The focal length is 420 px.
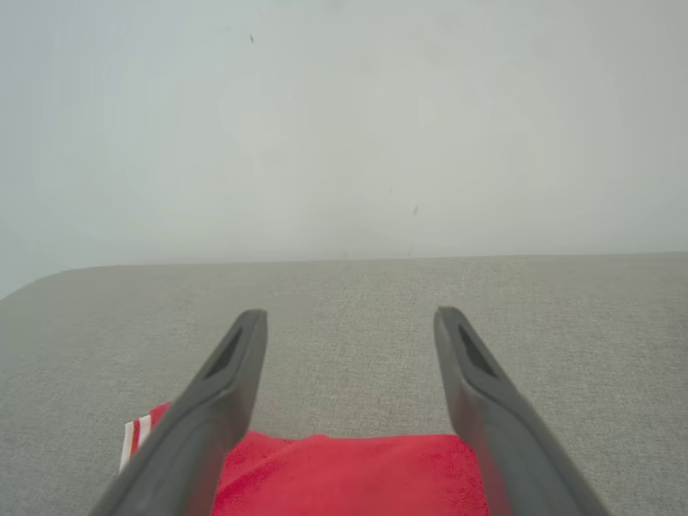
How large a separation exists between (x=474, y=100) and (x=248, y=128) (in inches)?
11.90

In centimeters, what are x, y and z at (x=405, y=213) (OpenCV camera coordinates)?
(8.8, -6.3, 60.6)

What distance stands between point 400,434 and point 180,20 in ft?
1.877

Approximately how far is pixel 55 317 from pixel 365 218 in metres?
0.408

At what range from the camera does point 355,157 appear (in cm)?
59.0

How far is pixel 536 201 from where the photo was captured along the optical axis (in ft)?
1.804

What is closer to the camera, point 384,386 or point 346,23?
point 384,386

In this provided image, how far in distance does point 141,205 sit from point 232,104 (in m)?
0.250

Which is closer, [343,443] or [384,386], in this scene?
[343,443]

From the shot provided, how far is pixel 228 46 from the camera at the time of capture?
57.1 cm

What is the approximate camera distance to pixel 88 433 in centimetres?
30.6

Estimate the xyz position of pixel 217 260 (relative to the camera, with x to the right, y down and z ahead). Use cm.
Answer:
(-21.5, 0.5, 73.7)

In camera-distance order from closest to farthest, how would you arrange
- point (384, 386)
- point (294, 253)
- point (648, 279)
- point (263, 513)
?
1. point (263, 513)
2. point (384, 386)
3. point (648, 279)
4. point (294, 253)

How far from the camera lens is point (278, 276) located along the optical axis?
1.563ft

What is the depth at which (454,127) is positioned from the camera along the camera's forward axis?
539mm

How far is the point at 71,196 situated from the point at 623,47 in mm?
829

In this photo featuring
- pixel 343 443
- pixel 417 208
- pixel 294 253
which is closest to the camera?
pixel 343 443

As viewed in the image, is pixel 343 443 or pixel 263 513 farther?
pixel 343 443

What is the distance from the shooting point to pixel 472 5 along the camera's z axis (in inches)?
18.79

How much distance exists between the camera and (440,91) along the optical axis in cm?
52.5

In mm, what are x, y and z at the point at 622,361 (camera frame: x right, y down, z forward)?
(193, 71, 274)

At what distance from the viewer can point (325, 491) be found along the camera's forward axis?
0.204 metres

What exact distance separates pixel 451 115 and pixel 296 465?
0.453 metres
